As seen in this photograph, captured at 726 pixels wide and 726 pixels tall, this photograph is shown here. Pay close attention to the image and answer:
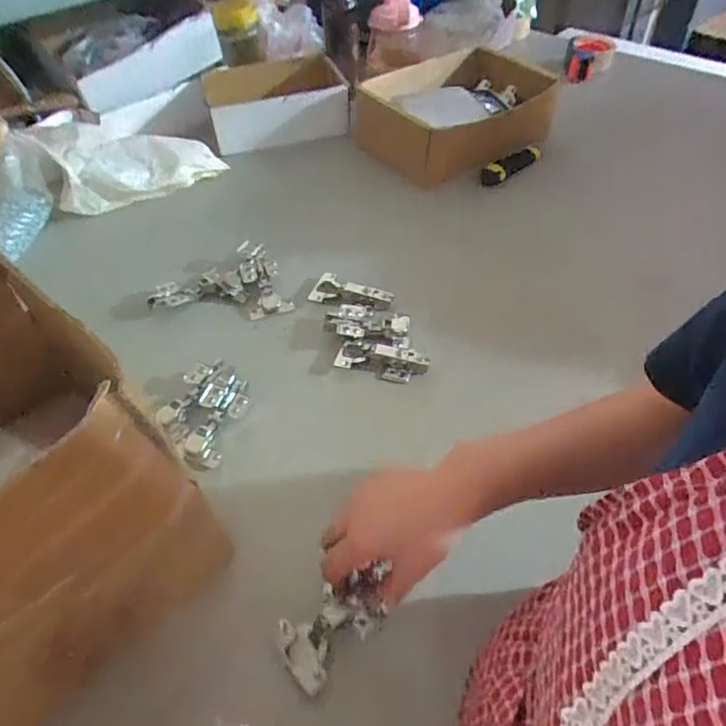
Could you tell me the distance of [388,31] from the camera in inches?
46.84

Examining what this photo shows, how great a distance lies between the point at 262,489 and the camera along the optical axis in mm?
575

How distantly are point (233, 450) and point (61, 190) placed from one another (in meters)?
0.57

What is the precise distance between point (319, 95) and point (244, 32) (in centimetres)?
50.0

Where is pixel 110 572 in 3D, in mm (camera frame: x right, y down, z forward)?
(-172, 143, 387)

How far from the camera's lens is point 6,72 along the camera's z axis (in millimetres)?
981

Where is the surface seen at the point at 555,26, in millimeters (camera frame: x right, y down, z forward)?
(555, -971, 1633)

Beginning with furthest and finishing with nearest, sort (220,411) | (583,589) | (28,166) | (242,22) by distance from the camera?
(242,22)
(28,166)
(220,411)
(583,589)

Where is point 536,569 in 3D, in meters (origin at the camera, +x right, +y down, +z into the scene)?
(0.167, 0.198, 0.544)

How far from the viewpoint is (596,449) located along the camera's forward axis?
0.42 meters

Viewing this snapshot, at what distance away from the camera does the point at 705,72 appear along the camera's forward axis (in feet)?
4.51

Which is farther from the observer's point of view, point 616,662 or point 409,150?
point 409,150

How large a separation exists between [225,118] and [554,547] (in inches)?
35.78

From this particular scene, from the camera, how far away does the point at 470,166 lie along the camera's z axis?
1.13 meters

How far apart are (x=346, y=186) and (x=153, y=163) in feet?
1.09

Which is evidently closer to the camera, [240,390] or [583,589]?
[583,589]

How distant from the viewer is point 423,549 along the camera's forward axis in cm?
43.3

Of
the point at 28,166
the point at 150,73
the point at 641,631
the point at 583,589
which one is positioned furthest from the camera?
the point at 150,73

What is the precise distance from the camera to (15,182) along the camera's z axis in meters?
0.85

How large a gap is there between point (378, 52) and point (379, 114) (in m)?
0.33

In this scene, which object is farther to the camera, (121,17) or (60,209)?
(121,17)

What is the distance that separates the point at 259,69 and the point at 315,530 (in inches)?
35.38

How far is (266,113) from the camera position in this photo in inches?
40.67
